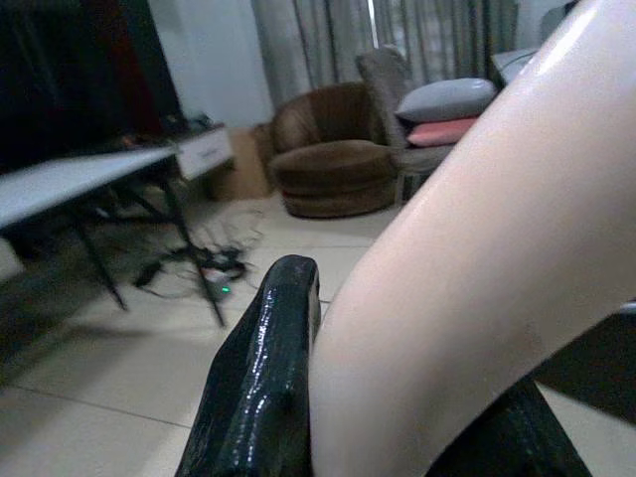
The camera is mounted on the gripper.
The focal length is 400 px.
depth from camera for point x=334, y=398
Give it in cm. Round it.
Looking through the camera, point x=334, y=398 is about 6 centimetres away.
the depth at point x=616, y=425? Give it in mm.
From where the picture was taken, point x=616, y=425 is about 834 millimetres away.
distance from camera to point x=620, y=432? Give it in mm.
The distance from the camera to point x=620, y=432 is 824 millimetres.
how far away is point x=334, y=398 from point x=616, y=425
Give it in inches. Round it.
The straight-line distance between point x=616, y=425 and point x=334, y=398 is 42 inches.
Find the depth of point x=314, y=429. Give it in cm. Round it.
From the lens, point x=314, y=429 is about 6 centimetres away.
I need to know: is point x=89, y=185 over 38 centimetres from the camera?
Yes
